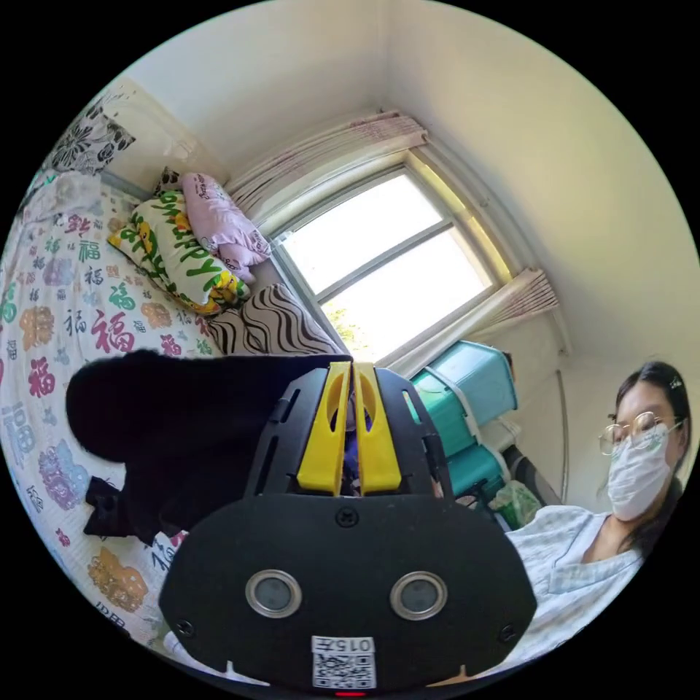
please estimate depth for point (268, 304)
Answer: 129.6 cm
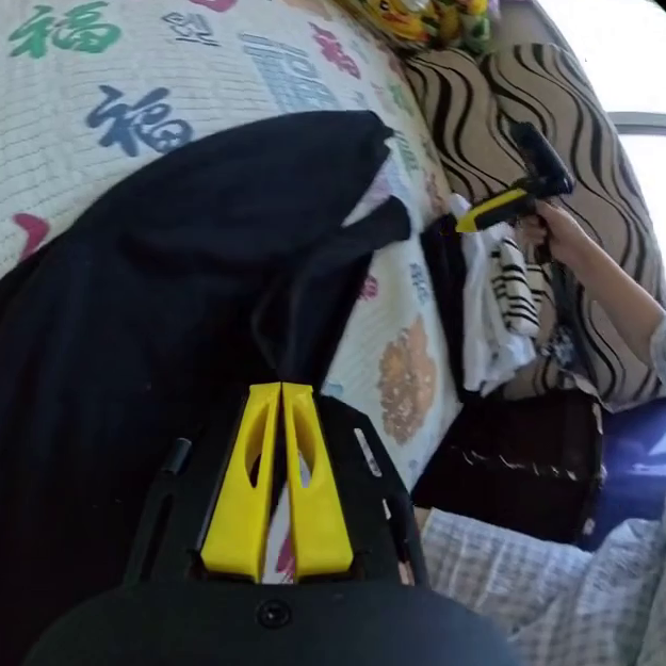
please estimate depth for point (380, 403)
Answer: 35.1 cm
